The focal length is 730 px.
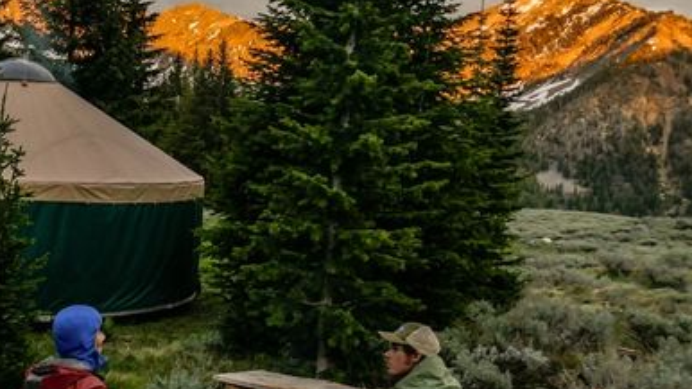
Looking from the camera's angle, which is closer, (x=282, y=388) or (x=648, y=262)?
(x=282, y=388)

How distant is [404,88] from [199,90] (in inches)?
1211

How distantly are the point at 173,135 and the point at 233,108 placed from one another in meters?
24.7

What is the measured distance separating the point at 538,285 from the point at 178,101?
31.5 m

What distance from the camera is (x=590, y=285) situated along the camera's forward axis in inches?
647

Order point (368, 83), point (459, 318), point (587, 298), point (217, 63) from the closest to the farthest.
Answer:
point (368, 83) < point (459, 318) < point (587, 298) < point (217, 63)

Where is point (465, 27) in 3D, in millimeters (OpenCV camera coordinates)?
(2233, -3229, 15152)

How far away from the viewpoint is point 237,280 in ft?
33.2

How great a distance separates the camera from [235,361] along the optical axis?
390 inches

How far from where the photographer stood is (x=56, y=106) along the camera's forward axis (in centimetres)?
1294

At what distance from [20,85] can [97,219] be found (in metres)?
3.34

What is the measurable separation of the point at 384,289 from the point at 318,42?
9.53 feet

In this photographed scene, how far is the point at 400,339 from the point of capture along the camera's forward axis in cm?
469

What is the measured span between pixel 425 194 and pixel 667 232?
74.7 feet

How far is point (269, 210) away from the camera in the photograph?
890 centimetres

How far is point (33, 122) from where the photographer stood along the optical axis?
1235 cm

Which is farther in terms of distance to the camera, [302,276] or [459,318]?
[459,318]

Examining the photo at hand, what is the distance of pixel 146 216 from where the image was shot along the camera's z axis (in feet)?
40.5

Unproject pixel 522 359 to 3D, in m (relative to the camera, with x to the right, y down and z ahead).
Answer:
(2.05, 1.97, 9.12)

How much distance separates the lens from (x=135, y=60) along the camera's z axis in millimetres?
27875

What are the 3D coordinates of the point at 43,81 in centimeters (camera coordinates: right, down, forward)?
(-572, -217, 1336)

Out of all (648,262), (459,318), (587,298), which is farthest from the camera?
(648,262)

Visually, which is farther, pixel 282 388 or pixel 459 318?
pixel 459 318
